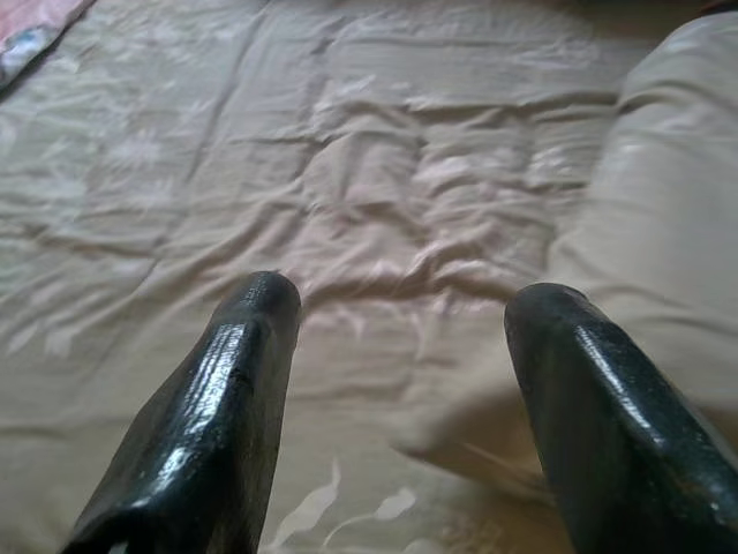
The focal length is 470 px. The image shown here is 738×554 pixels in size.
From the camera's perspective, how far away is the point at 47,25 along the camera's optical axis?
80.7cm

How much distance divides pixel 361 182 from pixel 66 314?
1.162ft

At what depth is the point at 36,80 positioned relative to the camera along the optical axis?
2.477ft

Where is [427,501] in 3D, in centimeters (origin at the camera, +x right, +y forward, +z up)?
(4.1, 35.1, -16.9)

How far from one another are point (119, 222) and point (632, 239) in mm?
544

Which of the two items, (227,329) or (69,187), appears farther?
(69,187)

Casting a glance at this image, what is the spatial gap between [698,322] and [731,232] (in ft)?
0.350

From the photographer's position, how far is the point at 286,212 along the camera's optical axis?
548mm

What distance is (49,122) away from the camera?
2.230 feet

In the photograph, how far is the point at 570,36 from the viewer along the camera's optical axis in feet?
2.528

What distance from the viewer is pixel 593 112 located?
638 millimetres

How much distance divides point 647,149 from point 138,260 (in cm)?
54.0

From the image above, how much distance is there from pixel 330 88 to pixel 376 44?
14.8cm

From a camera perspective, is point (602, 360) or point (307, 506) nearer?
point (602, 360)

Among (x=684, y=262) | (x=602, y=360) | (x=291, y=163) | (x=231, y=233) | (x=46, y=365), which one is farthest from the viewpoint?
(x=291, y=163)

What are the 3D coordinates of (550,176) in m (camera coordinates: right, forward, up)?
(0.221, 0.576, 0.129)

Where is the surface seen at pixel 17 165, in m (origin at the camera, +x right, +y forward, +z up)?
(-0.484, 0.620, 0.154)

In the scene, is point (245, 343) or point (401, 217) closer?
point (245, 343)

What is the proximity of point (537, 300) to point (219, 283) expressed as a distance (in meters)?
0.441

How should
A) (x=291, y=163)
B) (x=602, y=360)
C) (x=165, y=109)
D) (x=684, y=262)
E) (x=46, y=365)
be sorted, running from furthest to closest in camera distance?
(x=165, y=109), (x=291, y=163), (x=46, y=365), (x=684, y=262), (x=602, y=360)

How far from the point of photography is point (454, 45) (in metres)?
0.770

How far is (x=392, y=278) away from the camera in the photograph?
477 mm

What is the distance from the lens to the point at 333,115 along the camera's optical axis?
0.662m
